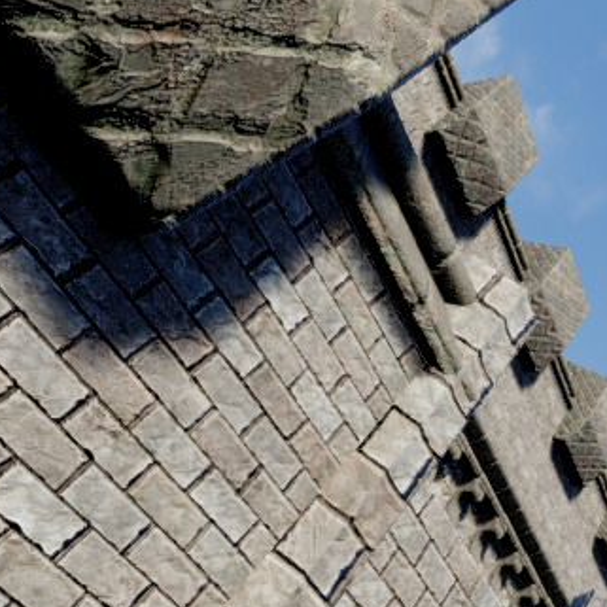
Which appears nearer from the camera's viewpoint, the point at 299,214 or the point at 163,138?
the point at 163,138

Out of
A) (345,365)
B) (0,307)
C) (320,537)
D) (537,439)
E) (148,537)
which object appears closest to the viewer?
(0,307)

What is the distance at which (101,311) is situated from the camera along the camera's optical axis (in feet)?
5.82

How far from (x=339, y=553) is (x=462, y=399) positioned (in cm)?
87

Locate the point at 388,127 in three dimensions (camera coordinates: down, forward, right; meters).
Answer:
(-0.68, 2.49, 0.35)

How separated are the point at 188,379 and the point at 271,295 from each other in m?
0.40

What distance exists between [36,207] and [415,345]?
1.45 metres

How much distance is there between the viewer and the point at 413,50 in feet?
5.88

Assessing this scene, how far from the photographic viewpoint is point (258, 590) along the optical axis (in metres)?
1.95

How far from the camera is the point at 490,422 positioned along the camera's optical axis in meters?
9.49

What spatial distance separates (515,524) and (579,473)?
1840mm

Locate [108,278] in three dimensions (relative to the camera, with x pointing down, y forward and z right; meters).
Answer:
(-0.05, 1.79, -0.52)

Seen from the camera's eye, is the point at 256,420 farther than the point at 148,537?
Yes

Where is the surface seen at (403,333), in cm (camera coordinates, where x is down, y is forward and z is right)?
(13, 247, 42)

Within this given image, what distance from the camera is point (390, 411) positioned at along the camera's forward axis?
2.40 meters

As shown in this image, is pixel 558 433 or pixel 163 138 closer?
pixel 163 138

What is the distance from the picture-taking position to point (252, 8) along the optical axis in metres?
1.57

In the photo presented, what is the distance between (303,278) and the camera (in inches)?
86.0

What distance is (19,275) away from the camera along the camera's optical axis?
1665 mm

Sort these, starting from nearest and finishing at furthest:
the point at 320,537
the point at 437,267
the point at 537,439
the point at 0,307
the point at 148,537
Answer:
the point at 0,307 → the point at 148,537 → the point at 320,537 → the point at 437,267 → the point at 537,439

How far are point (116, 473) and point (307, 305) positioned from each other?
835mm

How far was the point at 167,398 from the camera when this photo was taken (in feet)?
6.11

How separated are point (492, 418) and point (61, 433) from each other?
8830 mm
